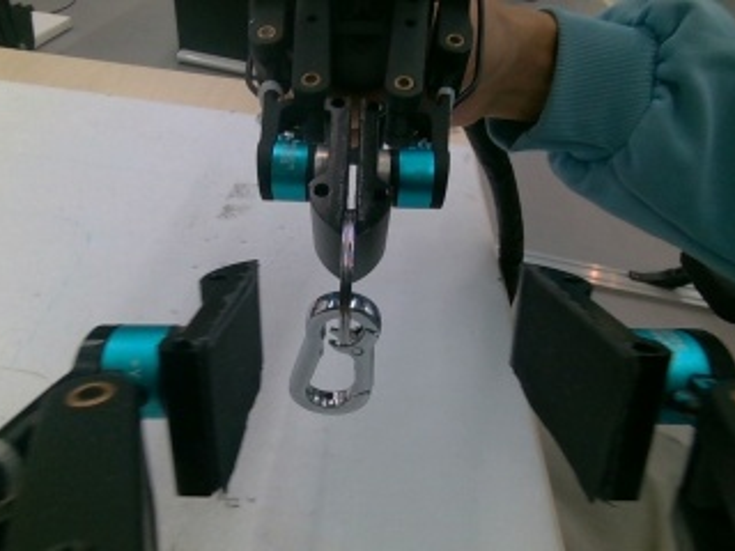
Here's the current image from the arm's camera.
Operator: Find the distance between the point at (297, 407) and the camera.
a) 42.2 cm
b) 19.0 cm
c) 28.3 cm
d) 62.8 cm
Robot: c
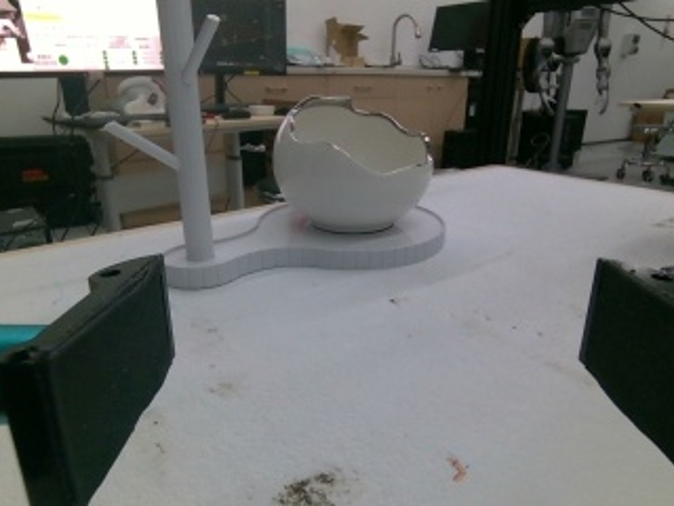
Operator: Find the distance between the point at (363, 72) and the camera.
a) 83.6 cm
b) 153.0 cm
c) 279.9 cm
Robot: c
